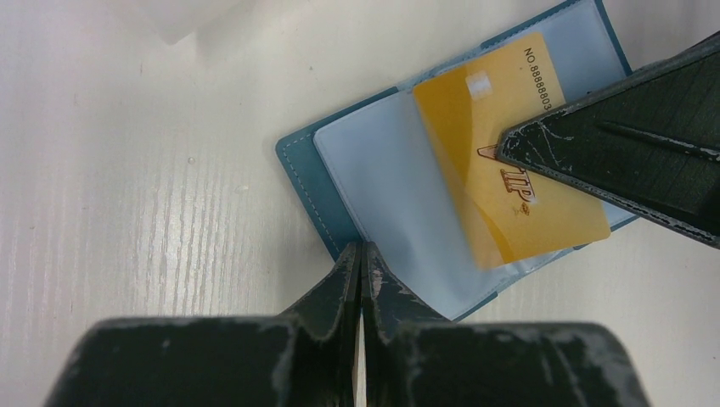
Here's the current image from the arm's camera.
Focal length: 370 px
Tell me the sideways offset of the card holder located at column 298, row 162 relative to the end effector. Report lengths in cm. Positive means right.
-2.5
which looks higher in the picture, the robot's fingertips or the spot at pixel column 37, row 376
The robot's fingertips.
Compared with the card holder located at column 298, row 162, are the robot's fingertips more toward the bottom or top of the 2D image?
Bottom.
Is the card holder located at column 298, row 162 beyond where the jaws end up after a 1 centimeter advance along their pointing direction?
Yep.
